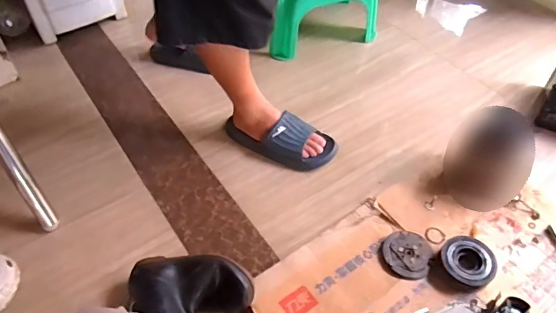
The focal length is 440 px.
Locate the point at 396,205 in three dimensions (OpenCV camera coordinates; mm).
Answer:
(266, 110, 1007)

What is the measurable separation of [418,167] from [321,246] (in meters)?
0.347

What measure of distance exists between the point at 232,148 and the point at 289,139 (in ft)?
0.553

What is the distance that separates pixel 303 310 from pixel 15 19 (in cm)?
130.6

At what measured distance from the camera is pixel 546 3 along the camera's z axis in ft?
5.537

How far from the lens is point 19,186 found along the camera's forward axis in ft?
3.201

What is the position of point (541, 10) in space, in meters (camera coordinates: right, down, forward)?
(0.959, -0.532, 1.634)

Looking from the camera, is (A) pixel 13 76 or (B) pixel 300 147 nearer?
(B) pixel 300 147

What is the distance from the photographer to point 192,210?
39.78 inches

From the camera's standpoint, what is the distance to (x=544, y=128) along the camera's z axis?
1.210 metres

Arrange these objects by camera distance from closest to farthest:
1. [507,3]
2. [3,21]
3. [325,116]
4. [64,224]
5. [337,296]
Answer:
[337,296] → [64,224] → [325,116] → [3,21] → [507,3]

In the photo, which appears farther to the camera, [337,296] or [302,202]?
[302,202]

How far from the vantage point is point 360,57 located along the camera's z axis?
1448 mm

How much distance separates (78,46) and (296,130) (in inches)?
34.19

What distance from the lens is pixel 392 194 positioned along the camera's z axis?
103.4 cm

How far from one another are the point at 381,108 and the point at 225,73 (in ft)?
1.555

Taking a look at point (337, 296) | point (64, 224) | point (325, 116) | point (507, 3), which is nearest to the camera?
point (337, 296)

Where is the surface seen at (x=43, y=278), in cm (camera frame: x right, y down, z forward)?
(-46.7, 24.3, 87.8)

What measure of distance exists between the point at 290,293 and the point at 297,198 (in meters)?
0.246

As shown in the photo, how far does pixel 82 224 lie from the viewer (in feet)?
3.179

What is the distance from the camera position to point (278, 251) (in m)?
0.944

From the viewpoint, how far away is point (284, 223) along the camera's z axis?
3.264ft

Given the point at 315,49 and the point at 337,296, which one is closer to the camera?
the point at 337,296
